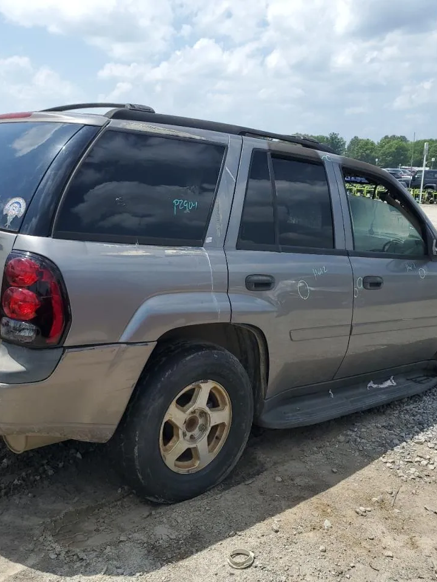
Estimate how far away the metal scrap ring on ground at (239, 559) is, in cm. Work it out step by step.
Edge pixels: (227, 559), (254, 559)
Physical size ≈ 12.4 cm
Apparent size = 254 - 227 = 27 px
Focal length ≈ 620 px
Depth = focal length × physical size / apparent size = 620 × 12.4 / 27 = 284.7 cm
